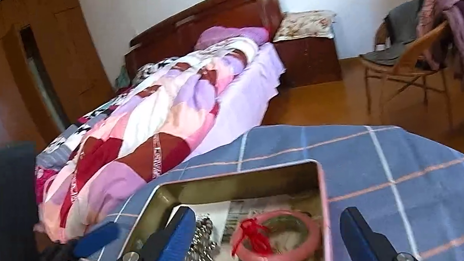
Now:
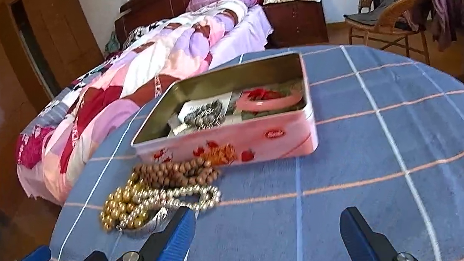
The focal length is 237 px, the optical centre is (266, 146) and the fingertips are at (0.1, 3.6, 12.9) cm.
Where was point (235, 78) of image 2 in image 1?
[234, 183]
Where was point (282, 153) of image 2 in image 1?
out of view
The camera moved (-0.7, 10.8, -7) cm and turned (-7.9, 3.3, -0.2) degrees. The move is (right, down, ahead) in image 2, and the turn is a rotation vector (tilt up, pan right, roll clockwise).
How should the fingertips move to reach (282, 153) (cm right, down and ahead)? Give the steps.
In image 1: out of view, so can't triangulate
Depth ≈ 21.8 cm
Right of the camera = (x - centre x) * depth / focal length = (282 - 266) * 21.8 / 237 = 1.5 cm
Down from the camera = (y - centre y) * depth / focal length = (153 - 146) * 21.8 / 237 = 0.6 cm
Offset = (right, down, depth) - fingertips = (1.5, 0.6, 21.8) - (0.1, 3.6, 12.9) = (1.4, -3.0, 8.9) cm
Would the fingertips close on that exact spot? no
